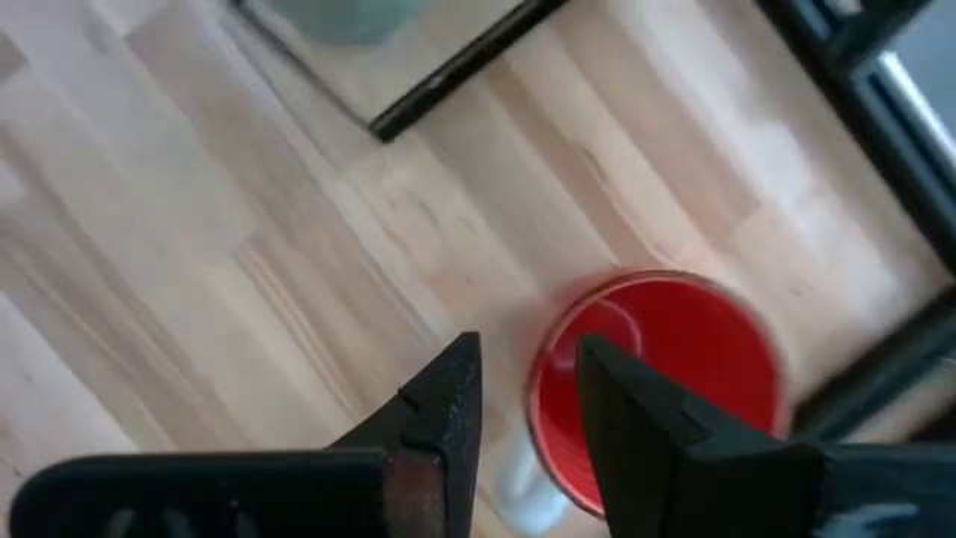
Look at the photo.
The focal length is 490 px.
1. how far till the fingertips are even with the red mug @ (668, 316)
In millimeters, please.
Approx. 115 millimeters.
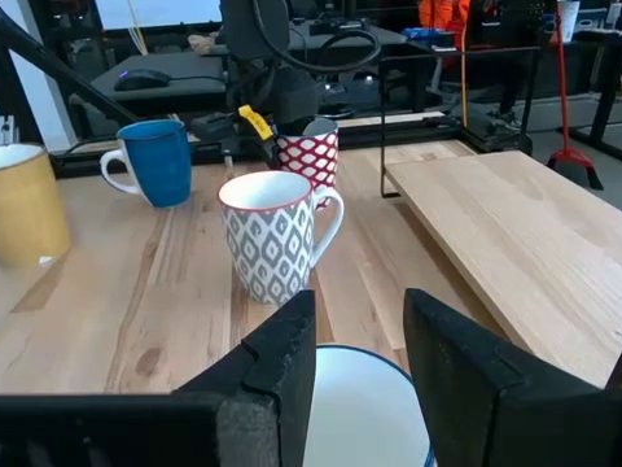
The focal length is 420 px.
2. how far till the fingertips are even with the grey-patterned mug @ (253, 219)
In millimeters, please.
Approx. 227 millimeters.
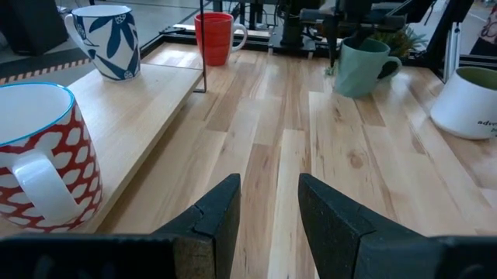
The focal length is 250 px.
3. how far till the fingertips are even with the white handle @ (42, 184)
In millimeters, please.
Approx. 29 millimeters.
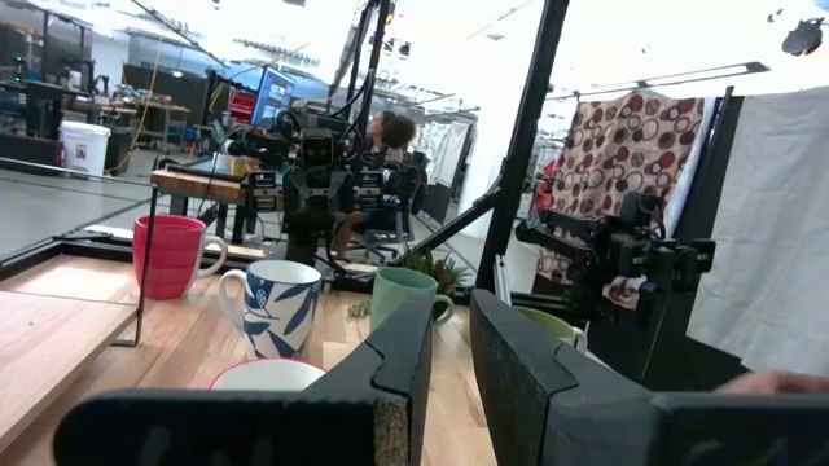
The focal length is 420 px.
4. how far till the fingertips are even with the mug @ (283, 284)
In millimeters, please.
Approx. 304 millimeters.
